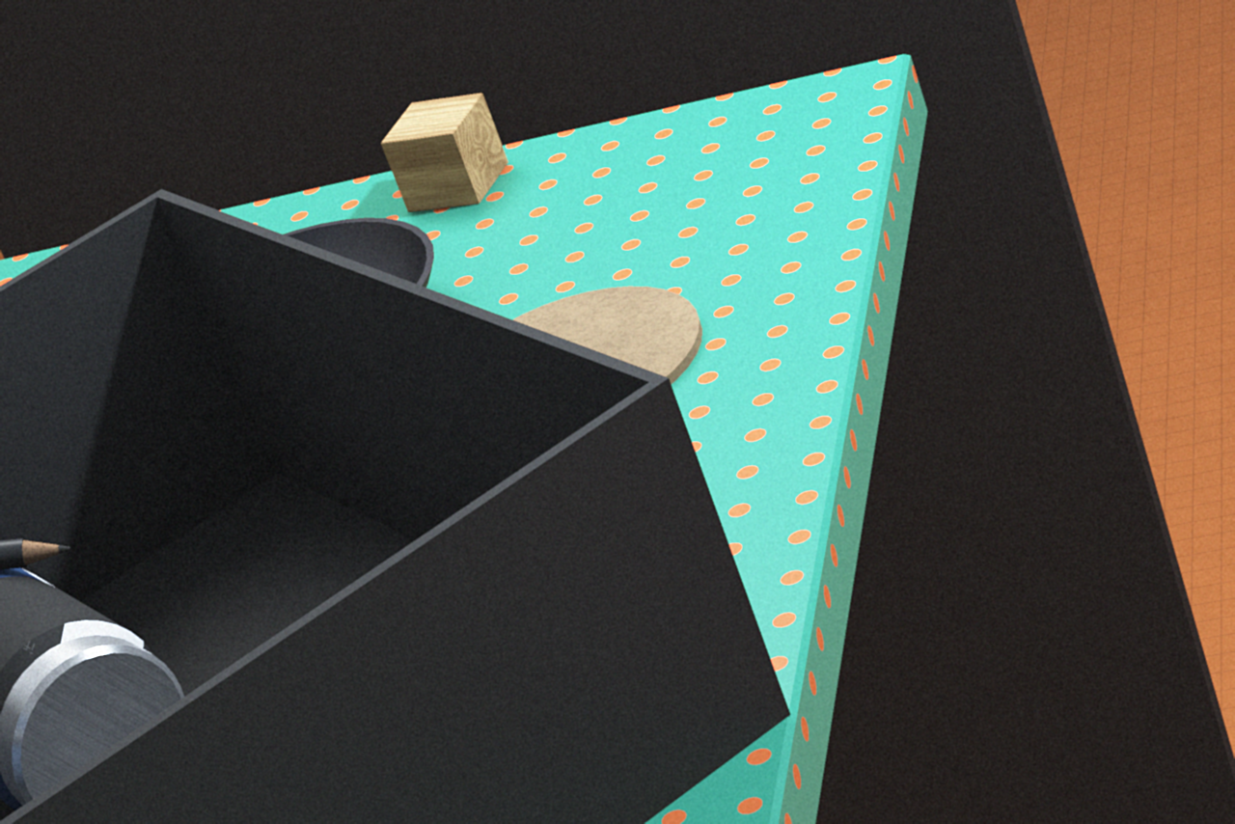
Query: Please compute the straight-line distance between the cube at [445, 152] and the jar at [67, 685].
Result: About 40.3 cm.
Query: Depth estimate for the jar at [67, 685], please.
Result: Close to 106.2 cm.
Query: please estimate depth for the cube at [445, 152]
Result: The camera is 140.4 cm from the cube at [445, 152].
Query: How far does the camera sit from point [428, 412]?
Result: Close to 111.8 cm.
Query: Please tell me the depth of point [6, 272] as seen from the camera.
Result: Estimated at 150.9 cm.
